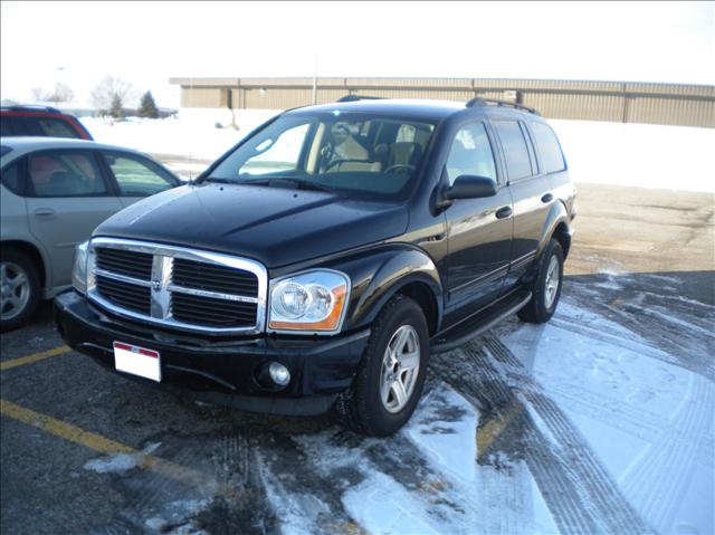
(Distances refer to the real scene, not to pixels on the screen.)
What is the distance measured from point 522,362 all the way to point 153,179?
3969 mm

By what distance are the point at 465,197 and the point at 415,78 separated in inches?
1756

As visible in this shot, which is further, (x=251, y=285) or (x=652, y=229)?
(x=652, y=229)

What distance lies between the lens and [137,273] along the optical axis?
12.4ft

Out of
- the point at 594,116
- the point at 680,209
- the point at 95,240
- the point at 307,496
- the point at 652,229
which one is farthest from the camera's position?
the point at 594,116

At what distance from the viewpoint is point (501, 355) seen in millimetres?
5488

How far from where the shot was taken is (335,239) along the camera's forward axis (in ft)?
12.0

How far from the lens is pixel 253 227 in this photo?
3.67 m

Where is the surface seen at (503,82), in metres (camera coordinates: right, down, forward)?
(9.36, -11.90, 44.59)

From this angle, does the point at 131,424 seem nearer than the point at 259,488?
No

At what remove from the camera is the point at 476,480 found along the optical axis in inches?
140

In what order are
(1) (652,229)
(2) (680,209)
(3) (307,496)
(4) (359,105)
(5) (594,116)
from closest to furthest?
1. (3) (307,496)
2. (4) (359,105)
3. (1) (652,229)
4. (2) (680,209)
5. (5) (594,116)

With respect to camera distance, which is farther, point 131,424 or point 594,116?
point 594,116

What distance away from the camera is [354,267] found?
11.7 ft

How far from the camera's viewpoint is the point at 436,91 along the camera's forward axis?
46.4 m

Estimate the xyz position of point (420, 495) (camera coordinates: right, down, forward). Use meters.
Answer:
(0.31, 1.11, 3.40)

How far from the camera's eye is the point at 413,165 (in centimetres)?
443

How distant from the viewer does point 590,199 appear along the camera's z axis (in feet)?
55.9

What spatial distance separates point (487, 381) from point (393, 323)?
4.75 feet

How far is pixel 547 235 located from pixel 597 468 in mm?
2818

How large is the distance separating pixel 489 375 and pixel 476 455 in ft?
4.16

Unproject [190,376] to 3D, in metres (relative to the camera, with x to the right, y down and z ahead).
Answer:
(-0.84, 0.55, 3.49)

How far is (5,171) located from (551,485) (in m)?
4.90
